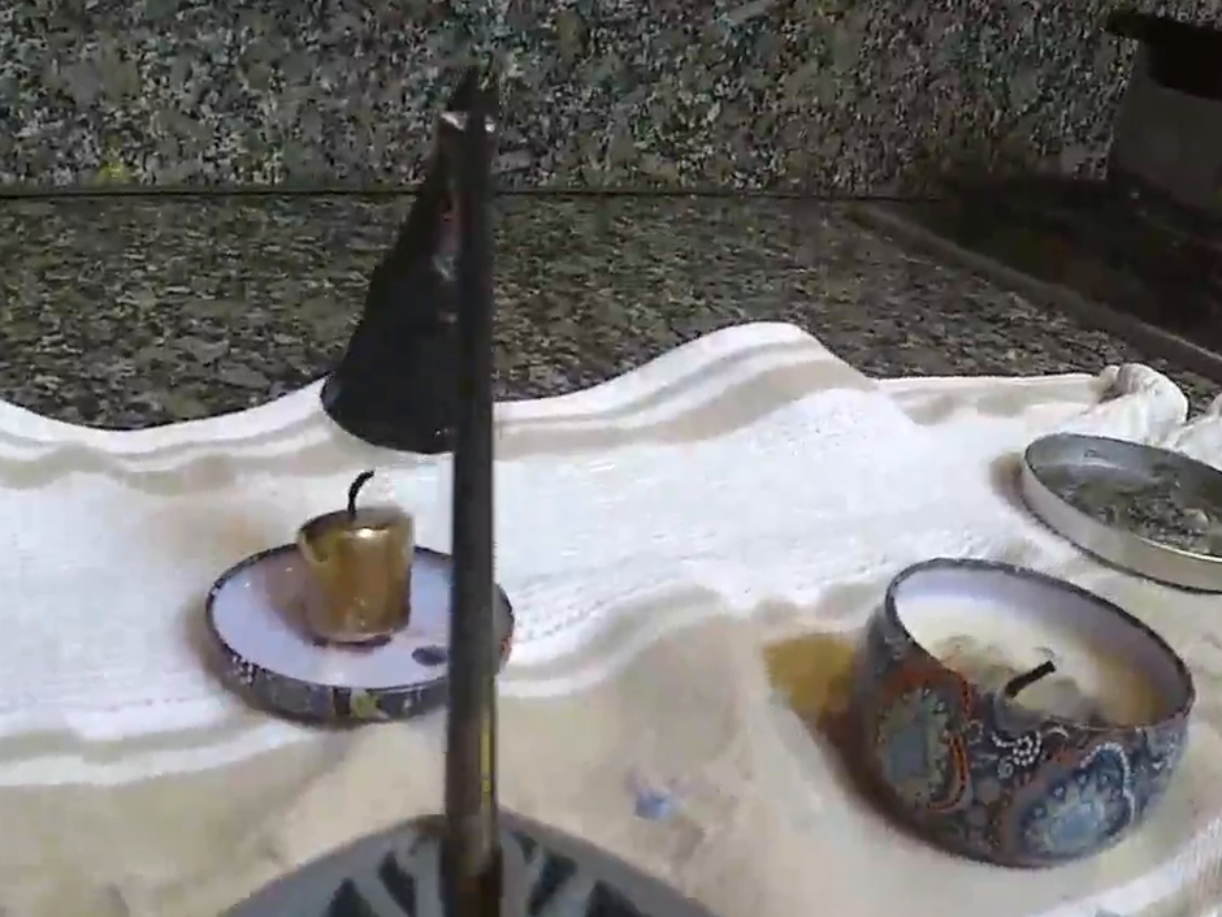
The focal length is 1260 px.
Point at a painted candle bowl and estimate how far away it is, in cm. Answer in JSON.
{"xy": [1015, 709], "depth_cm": 20.6}
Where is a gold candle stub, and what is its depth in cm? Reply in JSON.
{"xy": [356, 548], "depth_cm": 24.3}
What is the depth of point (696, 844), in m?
0.209
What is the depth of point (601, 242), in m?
0.594
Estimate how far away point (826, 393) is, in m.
0.391
